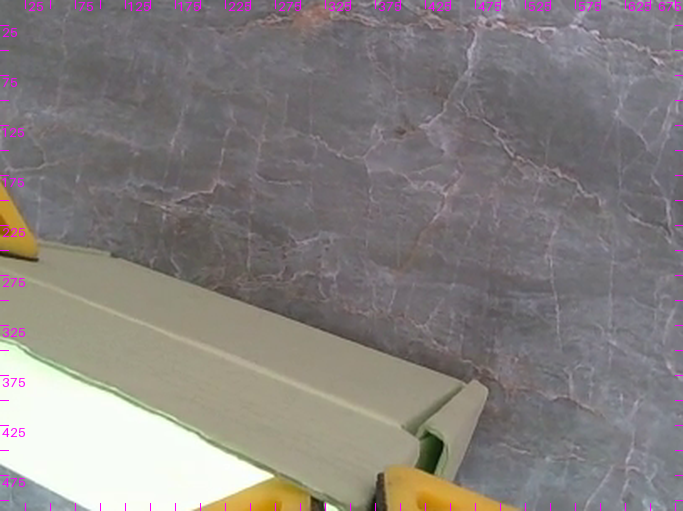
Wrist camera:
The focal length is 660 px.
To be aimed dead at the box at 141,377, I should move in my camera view up.
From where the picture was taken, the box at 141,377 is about 10.2 cm away.
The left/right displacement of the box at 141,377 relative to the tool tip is 3.3 cm to the left.
